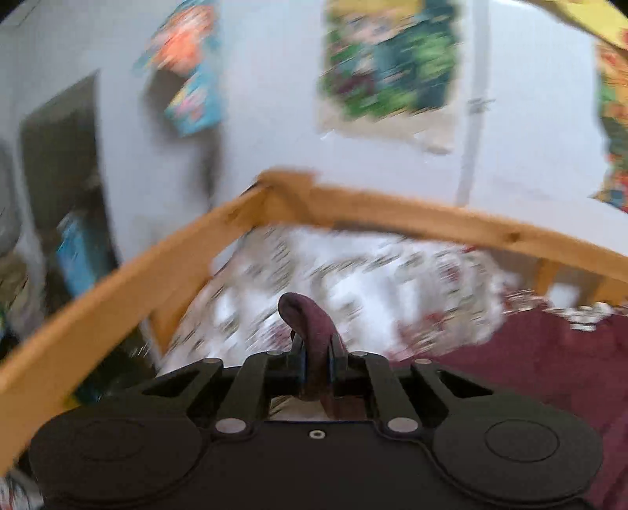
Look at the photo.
The depth of the corner post @ 283,188 minus the depth of point 414,350 comes out to 17.4 cm.
The camera depth at point 395,35 is 38.2 cm.
The front-to-back separation from point 367,358 back to point 233,271 is 23.3 cm.
Of point 267,108 and point 113,140, the one nearer the lens is point 267,108.
